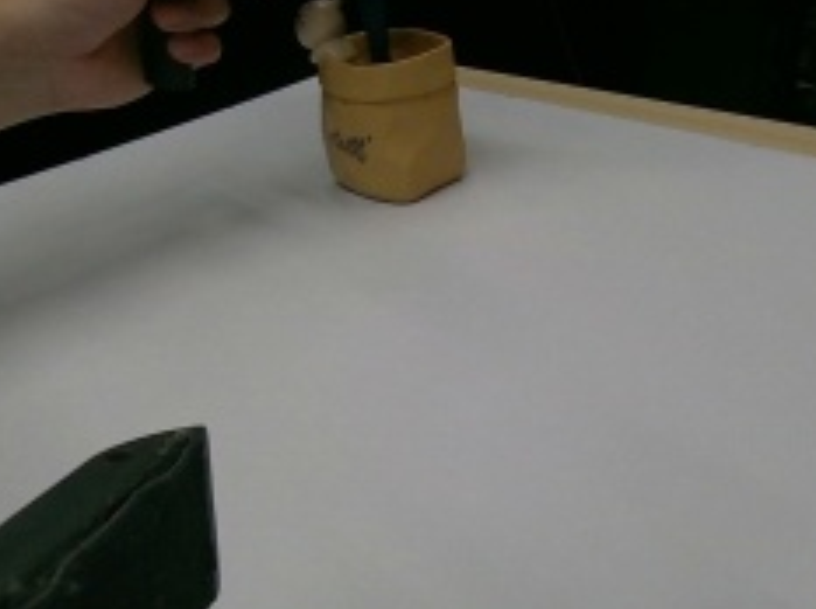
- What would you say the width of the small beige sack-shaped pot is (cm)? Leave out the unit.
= 7.5
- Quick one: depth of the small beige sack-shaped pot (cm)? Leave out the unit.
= 39.9
